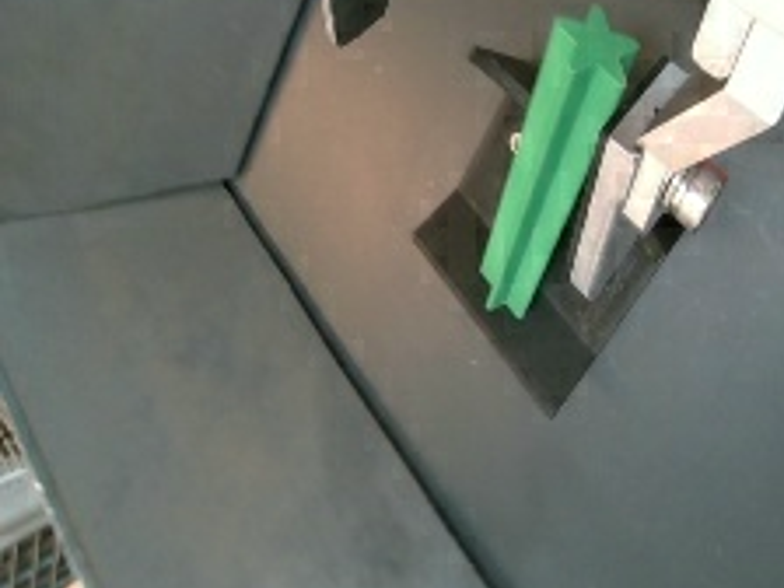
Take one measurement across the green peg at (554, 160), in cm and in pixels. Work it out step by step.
Real span: about 14.9 cm
Opposite edges: (506, 304), (604, 12)
Span in the image = sqrt((604 - 506)^2 + (304 - 12)^2) = 308 px
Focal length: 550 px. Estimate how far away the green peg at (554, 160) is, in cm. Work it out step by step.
Distance = focal length * real span / span in the image = 550 * 14.9 / 308 = 26.6 cm
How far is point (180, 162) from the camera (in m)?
0.466
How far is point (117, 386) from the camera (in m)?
0.419
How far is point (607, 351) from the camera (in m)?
0.331
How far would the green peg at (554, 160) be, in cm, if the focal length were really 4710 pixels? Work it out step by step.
Distance = focal length * real span / span in the image = 4710 * 14.9 / 308 = 227.9 cm
